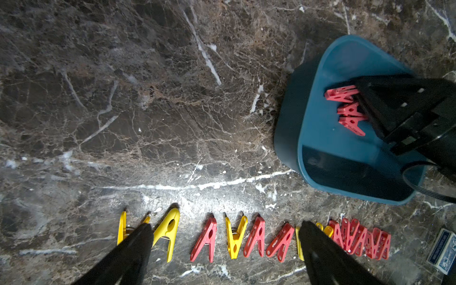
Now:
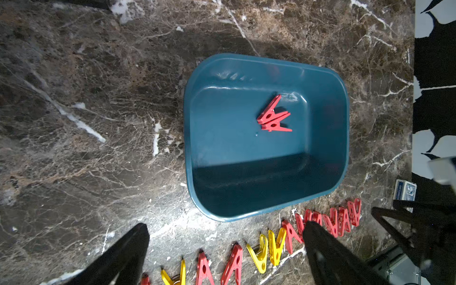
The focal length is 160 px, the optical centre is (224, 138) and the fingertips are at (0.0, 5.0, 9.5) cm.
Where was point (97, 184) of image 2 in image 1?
[204, 118]
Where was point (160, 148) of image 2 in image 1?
[257, 107]
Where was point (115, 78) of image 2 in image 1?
[243, 34]
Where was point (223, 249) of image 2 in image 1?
[275, 222]
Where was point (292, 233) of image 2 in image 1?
[338, 234]
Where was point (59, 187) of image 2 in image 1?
[178, 109]
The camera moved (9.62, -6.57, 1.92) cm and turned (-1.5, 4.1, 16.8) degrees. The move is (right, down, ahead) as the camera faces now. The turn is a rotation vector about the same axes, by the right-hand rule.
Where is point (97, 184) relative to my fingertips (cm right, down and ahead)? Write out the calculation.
Same point in image 1: (204, 118)
Lens distortion: small
Without the rotation = (204, 118) rotated by (1.5, -4.1, -16.8) degrees = (187, 122)
Shift in x = 187 - 97 = 90 px
Pixels from centre = 187 - 224 = -37 px
Depth = (focal length · move right - pixels from centre · move ahead) / shift = (160 · 9.62 - (-37) · 1.92) / 90 = (1539.2 - (-71.04)) / 90 = 1610.24 / 90 = 17.9 cm
Right of the camera ≈ -14.1 cm
Down from the camera ≈ 4.8 cm
Offset = (right, down, depth) - fingertips = (-14.1, 4.8, 17.9) - (0.0, 5.0, 9.5) = (-14.1, -0.2, 8.4) cm
Between the fingers? no
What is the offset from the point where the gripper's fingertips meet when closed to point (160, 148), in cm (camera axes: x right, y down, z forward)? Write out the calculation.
Same point in image 1: (257, 107)
Lens distortion: small
Without the rotation = (257, 107) rotated by (1.5, -4.1, -16.8) degrees = (235, 96)
Shift in x = 235 - 160 = 75 px
Pixels from centre = 235 - 224 = 11 px
Depth = (focal length · move right - pixels from centre · move ahead) / shift = (160 · 9.62 - 11 · 1.92) / 75 = (1539.2 - 21.12) / 75 = 1518.08 / 75 = 20.2 cm
Right of the camera ≈ -8.0 cm
Down from the camera ≈ 1.1 cm
Offset = (right, down, depth) - fingertips = (-8.0, 1.1, 20.2) - (0.0, 5.0, 9.5) = (-8.0, -3.9, 10.7) cm
Between the fingers? no
